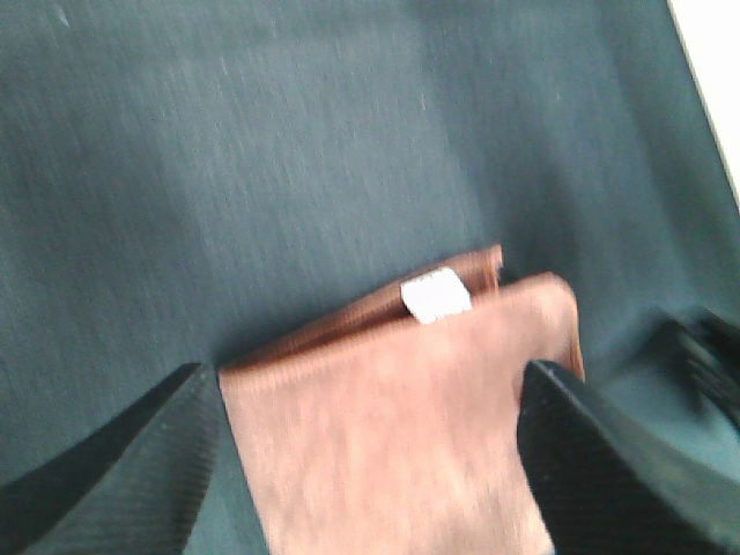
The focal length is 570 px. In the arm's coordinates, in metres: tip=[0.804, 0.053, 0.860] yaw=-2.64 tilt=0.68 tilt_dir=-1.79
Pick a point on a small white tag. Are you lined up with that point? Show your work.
Small white tag: at (436, 295)
Where the gripper would land if lowered straight down: (212, 364)
Gap right in the picture ≈ 0.110 m
Gap up in the picture ≈ 0.032 m
Picture right, in the arm's axes = (cos(yaw), sin(yaw)) = (cos(-2.64), sin(-2.64)) = (-0.877, -0.481)
Picture up, in the arm's axes = (-sin(yaw), cos(yaw)) = (0.481, -0.877)
Move = gap right × picture right + gap up × picture up = 0.110 × (-0.877, -0.481) + 0.032 × (0.481, -0.877) = (-0.081, -0.081) m
New position = tip + move = (0.804, 0.053) + (-0.081, -0.081) = (0.723, -0.028) m
Distance to move = √((-0.081)² + (-0.081)²) = 0.115 m
Lined up (within 0.02 m)? 0.115 ≥ 0.02, so no
